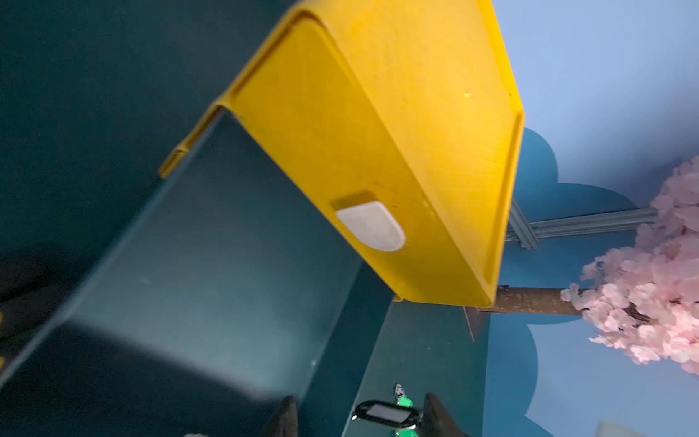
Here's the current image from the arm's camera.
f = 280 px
> closer one? the point at (643,424) / the point at (99,400)
Tell me briefly.
Should be the point at (99,400).
> the point at (504,147) further than 0.3 meters from cam
No.
> How far are the point at (99,400) and the point at (192,383) from each other in m? A rough figure will do. Tell me briefly.
Roughly 0.05 meters in a straight line.
> Figure out whether the point at (577,301) or the point at (47,118) is nearer the camera. Answer in a sentence.
That's the point at (47,118).
> The point at (172,386) — depth in m? A rough figure will do. Tell me briefly.
Depth: 0.18 meters.
> How far back from the lens is the point at (192,383) in m? A rough figure will do. Tell me briefly.
Close to 0.19 meters.
